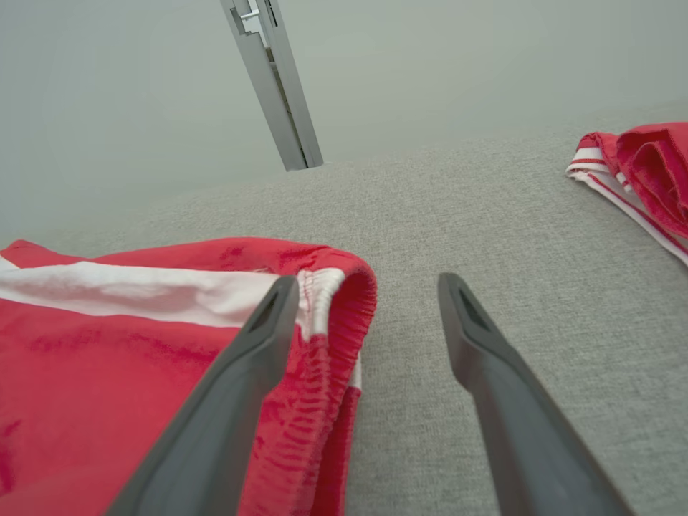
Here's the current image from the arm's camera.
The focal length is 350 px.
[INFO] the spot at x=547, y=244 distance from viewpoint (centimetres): 19
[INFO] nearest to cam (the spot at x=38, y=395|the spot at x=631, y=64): spot at x=38, y=395
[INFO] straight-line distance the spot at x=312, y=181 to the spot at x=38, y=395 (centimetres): 24
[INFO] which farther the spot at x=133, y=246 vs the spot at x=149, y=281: spot at x=133, y=246
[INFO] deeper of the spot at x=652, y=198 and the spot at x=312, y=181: spot at x=312, y=181
